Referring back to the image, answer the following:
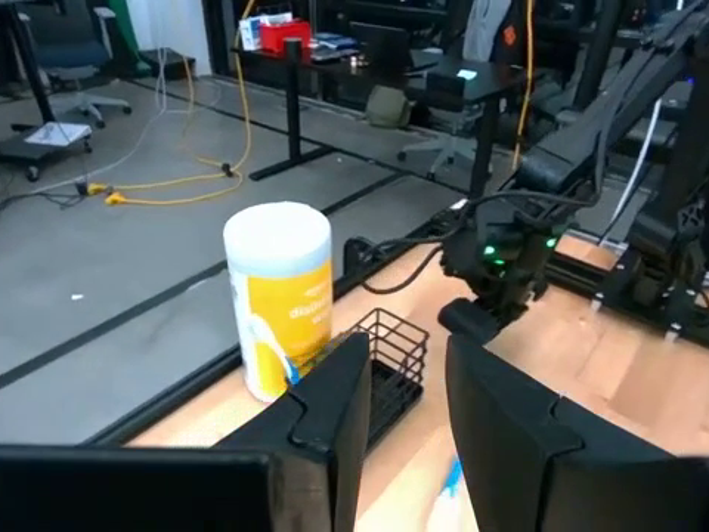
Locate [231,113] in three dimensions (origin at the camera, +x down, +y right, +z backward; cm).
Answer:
(-134.7, -108.5, -423.2)

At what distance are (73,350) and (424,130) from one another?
2.88 m

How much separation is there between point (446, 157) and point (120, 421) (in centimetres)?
300.7

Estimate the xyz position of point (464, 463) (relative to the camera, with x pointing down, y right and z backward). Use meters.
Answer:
(0.037, 0.021, -0.089)

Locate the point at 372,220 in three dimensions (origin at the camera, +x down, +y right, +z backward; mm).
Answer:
(-246, 102, -2628)

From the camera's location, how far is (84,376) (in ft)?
5.55

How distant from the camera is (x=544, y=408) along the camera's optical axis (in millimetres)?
69

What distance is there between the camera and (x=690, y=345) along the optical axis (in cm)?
66.6

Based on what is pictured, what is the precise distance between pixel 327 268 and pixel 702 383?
0.52 m

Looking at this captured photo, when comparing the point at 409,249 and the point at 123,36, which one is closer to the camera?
the point at 409,249

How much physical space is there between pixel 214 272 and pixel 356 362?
2.24 metres

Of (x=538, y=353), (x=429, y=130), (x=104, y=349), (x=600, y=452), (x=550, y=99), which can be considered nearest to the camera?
(x=600, y=452)

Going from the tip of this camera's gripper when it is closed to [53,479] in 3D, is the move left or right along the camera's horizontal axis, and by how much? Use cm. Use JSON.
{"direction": "left", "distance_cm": 3.4}

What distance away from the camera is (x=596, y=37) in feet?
3.39

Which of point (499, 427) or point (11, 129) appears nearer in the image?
point (499, 427)

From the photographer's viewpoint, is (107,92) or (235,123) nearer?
(235,123)

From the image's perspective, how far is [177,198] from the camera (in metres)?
2.85

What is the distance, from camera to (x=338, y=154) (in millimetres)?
3436

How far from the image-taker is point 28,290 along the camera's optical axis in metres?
2.08

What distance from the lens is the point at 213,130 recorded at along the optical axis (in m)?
3.80

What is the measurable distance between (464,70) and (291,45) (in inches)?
35.43

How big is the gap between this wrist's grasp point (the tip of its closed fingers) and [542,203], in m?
0.42

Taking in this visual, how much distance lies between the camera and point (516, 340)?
66.5cm

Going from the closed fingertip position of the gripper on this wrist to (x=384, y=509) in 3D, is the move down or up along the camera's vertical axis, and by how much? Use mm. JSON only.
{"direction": "down", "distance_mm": 216}

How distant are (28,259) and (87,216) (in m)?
0.43

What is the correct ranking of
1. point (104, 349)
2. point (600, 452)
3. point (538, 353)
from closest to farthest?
point (600, 452), point (538, 353), point (104, 349)

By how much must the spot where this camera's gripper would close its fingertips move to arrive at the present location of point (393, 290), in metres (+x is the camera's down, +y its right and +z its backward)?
(0.017, 0.049, -0.625)
